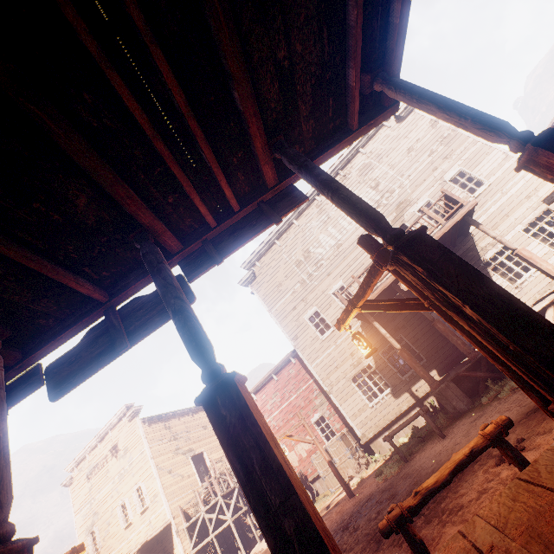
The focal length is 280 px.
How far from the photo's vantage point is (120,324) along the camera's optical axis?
347cm

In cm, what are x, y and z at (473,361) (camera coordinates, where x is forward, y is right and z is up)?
(926, 658, -282)

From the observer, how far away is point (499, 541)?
147 cm

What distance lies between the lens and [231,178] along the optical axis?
142 inches

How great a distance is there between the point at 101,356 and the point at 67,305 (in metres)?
0.81

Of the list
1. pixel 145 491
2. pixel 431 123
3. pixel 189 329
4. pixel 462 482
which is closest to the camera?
pixel 189 329

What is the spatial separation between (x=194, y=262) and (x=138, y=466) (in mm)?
23774

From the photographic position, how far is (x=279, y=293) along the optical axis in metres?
17.0

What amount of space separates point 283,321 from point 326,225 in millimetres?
6243

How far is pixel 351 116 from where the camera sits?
3.86 meters

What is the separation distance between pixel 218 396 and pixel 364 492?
1040cm

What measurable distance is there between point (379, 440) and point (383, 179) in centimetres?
1322

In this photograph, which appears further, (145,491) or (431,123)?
(145,491)

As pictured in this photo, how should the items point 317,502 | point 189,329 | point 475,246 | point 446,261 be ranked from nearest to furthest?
point 446,261 → point 189,329 → point 475,246 → point 317,502

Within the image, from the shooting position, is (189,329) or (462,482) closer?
(189,329)

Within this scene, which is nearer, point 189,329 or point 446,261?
point 446,261

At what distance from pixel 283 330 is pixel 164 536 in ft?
51.9

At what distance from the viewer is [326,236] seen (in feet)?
53.3

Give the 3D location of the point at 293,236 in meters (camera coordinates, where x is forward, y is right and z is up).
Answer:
(17.36, 1.06, 2.52)

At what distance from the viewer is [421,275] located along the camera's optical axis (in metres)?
2.25

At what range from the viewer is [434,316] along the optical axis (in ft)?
74.1

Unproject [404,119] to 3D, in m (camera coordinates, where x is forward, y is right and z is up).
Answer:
(15.58, 7.18, 8.88)

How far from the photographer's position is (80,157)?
7.77ft
